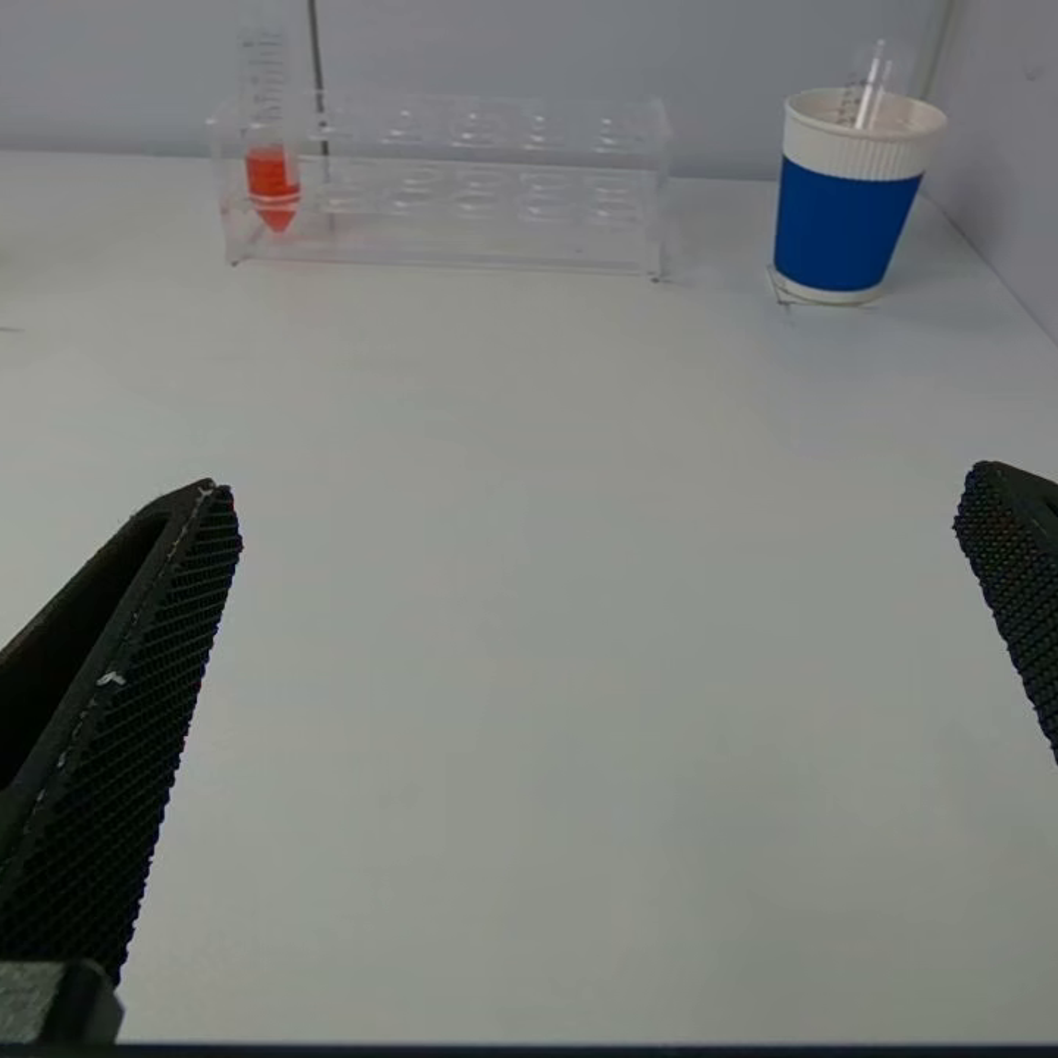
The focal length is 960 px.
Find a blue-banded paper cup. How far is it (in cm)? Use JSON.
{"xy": [853, 166], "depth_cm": 45.2}
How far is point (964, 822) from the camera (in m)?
0.254
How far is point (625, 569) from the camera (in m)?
0.330
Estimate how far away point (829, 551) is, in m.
0.342
